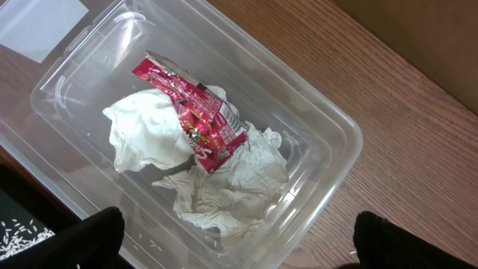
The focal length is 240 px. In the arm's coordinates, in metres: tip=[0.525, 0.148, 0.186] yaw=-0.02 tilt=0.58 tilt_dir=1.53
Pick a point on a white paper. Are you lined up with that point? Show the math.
White paper: pixel (37, 21)
Spot straight below the gripper: (236, 186)
Gap right in the picture ≈ -0.201 m
Gap up in the picture ≈ 0.162 m
Picture right, in the arm's axes = (cos(yaw), sin(yaw)) = (cos(-0.02), sin(-0.02)) = (1.000, -0.020)
Picture up, in the arm's axes = (-sin(yaw), cos(yaw)) = (0.020, 1.000)
Move = gap right * picture right + gap up * picture up = -0.201 * (1.000, -0.020) + 0.162 * (0.020, 1.000) = (-0.198, 0.166) m
Target = tip + move = (0.525, 0.148) + (-0.198, 0.166) = (0.327, 0.314) m
Length of the move = sqrt((-0.198)^2 + 0.166^2) = 0.258 m
Lined up (within 0.02 m)? 0.258 >= 0.02, so no
